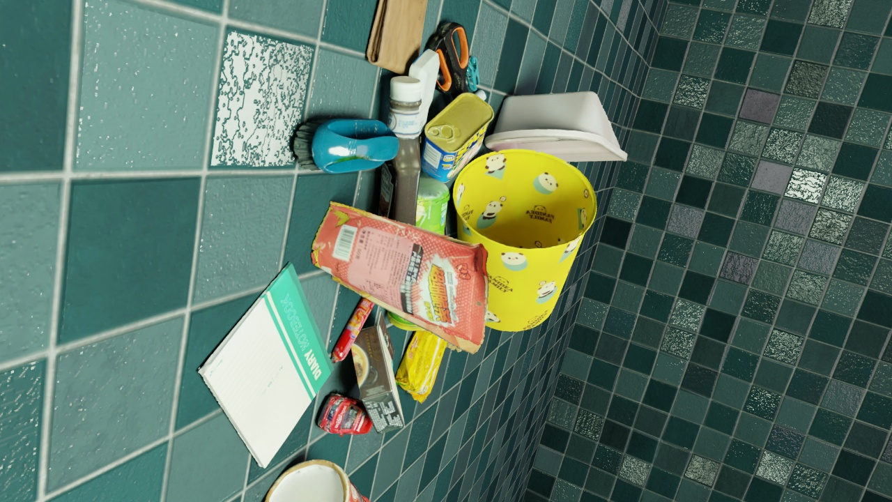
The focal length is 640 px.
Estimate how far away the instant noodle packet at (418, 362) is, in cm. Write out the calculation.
Edges: (432, 333), (408, 393)
Physical size ≈ 11.0 cm
Apparent size = √((432 − 408)² + (393 − 333)²) = 65 px
Depth = focal length × physical size ÷ apparent size = 640 × 11.0 ÷ 65 = 108.3 cm
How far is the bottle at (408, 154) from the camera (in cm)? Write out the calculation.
Edges: (409, 76), (396, 221)
Physical size ≈ 17.3 cm
Apparent size = √((409 − 396)² + (221 − 76)²) = 146 px
Depth = focal length × physical size ÷ apparent size = 640 × 17.3 ÷ 146 = 75.8 cm
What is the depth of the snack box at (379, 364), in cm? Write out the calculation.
Edges: (378, 309), (399, 429)
Physical size ≈ 16.8 cm
Apparent size = √((399 − 378)² + (429 − 309)²) = 122 px
Depth = focal length × physical size ÷ apparent size = 640 × 16.8 ÷ 122 = 88.1 cm
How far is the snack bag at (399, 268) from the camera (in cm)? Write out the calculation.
Edges: (311, 250), (486, 302)
Physical size ≈ 20.0 cm
Apparent size = √((486 − 311)² + (302 − 250)²) = 183 px
Depth = focal length × physical size ÷ apparent size = 640 × 20.0 ÷ 183 = 69.9 cm
